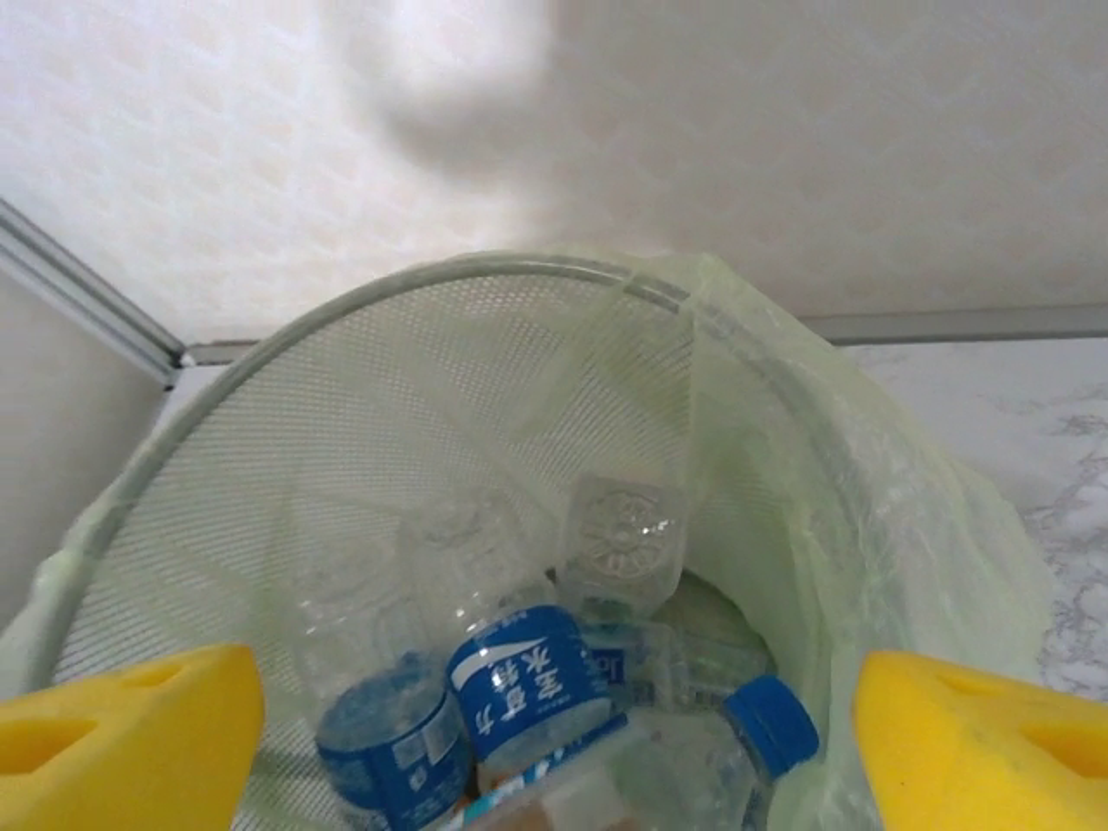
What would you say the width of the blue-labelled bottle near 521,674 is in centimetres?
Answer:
It's about 5 centimetres across.
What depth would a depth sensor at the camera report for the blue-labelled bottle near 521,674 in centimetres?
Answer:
About 28 centimetres from the camera.
